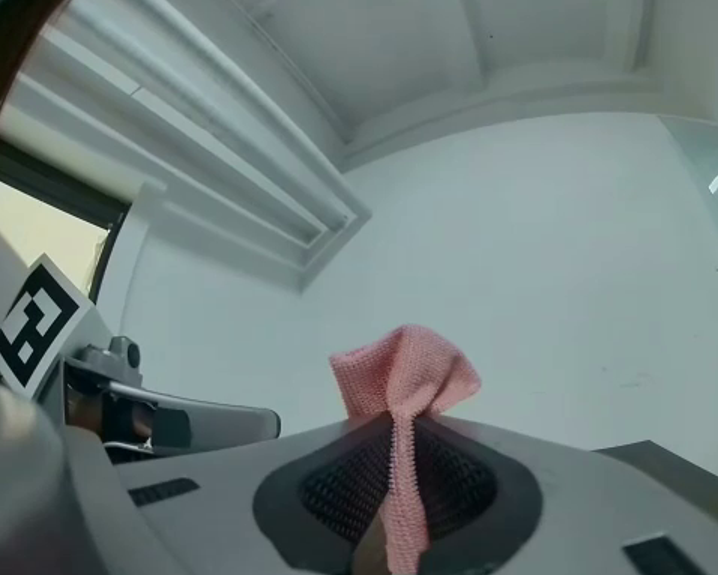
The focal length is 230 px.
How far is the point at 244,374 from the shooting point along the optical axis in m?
1.106

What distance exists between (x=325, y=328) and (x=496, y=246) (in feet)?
3.401

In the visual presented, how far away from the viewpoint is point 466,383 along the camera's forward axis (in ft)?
0.360

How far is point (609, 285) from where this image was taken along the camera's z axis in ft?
2.000

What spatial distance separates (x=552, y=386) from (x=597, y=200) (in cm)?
93.9

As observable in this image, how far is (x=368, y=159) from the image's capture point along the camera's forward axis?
5.834 ft

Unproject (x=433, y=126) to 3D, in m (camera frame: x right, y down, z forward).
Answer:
(0.560, -1.335, 1.596)

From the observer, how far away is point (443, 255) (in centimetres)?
108.3

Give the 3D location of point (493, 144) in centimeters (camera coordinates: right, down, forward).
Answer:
(79.2, -90.6, 113.0)

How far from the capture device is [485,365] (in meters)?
0.819

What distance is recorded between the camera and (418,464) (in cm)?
8.6

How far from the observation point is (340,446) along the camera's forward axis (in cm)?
7.0

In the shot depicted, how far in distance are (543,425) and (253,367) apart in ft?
4.547

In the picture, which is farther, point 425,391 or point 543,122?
point 543,122

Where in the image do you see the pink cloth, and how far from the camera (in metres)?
[400,395], 0.100 metres

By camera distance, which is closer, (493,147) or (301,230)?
(493,147)

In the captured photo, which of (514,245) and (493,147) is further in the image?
(493,147)

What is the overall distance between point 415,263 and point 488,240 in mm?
390
